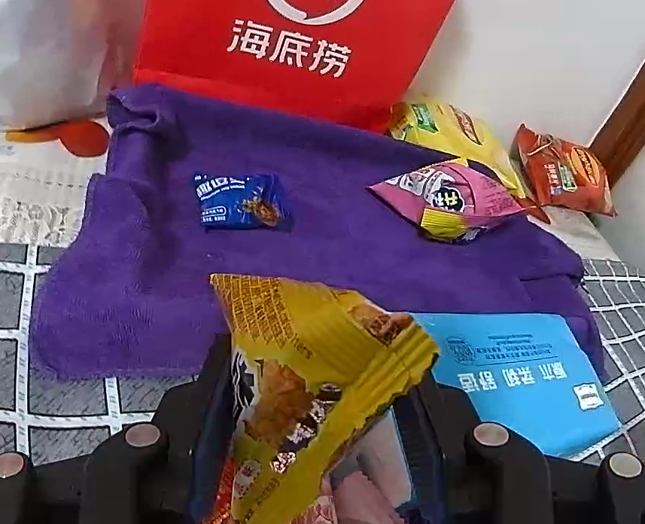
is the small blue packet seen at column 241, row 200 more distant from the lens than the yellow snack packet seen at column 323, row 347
Yep
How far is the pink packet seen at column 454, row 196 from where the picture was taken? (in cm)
33.7
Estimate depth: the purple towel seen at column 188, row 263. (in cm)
25.1
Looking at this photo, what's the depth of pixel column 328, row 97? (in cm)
36.1
